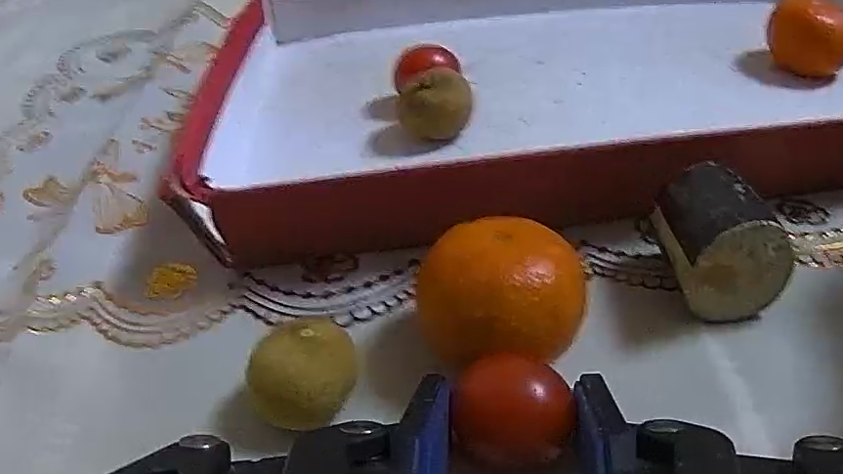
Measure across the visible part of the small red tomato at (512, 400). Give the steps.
Real size: about 2.4 cm
Opposite edges: (512, 354), (512, 467)
Size in the image = 467 - 354 = 113 px
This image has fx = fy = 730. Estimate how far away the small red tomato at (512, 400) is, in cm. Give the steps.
Distance from the camera = focal length * real size / size in the image = 730 * 2.4 / 113 = 15.5 cm
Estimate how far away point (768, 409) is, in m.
0.174
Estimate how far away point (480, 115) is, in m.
0.297
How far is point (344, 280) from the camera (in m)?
0.217
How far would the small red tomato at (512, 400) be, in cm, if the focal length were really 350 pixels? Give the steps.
Distance from the camera = focal length * real size / size in the image = 350 * 2.4 / 113 = 7.4 cm
